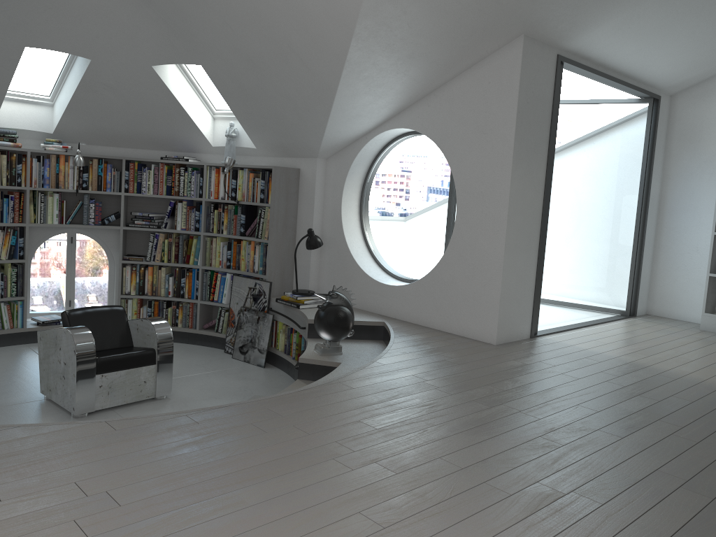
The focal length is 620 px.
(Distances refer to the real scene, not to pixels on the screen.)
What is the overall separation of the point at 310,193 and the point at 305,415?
3642 mm

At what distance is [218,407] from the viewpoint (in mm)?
3181

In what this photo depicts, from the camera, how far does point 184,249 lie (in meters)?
7.03

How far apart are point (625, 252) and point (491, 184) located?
2425 centimetres

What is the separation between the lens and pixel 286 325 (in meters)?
6.23

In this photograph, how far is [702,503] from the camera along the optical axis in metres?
2.49

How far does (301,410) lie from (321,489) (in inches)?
33.6

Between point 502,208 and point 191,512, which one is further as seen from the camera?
point 502,208

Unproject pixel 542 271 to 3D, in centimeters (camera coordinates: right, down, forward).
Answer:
(162, 19, 543)

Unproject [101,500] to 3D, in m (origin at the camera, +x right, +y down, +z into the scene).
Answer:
(-0.91, 0.89, 2.19)

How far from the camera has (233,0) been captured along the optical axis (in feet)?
15.1

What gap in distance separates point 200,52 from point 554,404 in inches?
165

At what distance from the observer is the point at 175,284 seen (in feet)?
23.1

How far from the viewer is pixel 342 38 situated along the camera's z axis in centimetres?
438

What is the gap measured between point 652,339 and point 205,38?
4.79 meters

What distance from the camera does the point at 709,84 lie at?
659cm

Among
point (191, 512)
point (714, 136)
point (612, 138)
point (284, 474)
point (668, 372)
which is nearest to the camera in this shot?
point (191, 512)

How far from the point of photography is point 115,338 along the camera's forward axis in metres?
5.28

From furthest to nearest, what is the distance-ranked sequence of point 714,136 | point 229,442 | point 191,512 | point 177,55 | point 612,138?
point 612,138 → point 714,136 → point 177,55 → point 229,442 → point 191,512

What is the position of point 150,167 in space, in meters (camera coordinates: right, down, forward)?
(-2.40, -0.96, 7.19)

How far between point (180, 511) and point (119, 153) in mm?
5778

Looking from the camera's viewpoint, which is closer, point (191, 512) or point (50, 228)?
point (191, 512)
